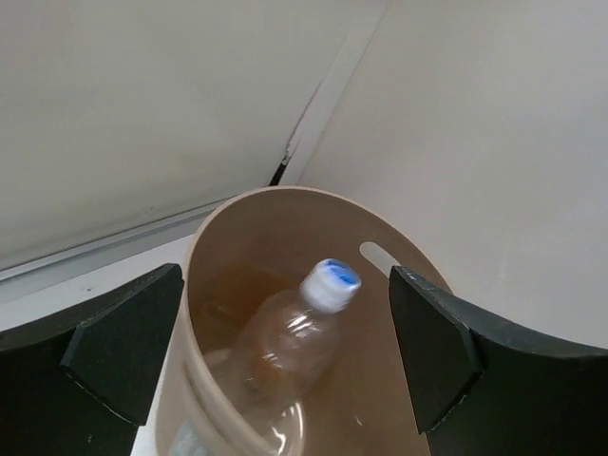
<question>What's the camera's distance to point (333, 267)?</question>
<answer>0.308 m</answer>
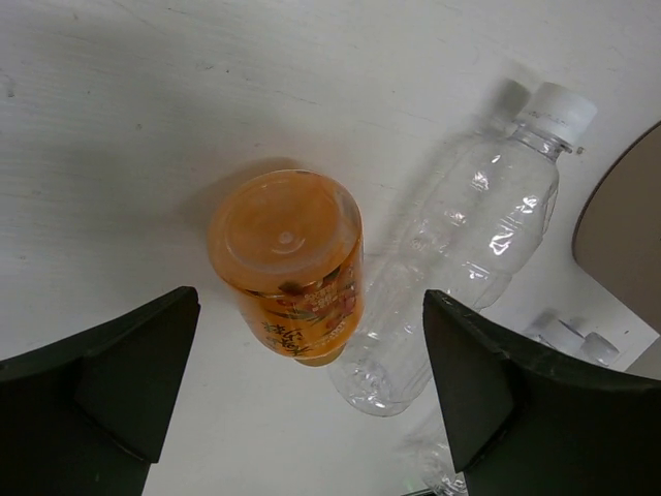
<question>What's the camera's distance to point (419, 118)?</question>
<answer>0.210 m</answer>
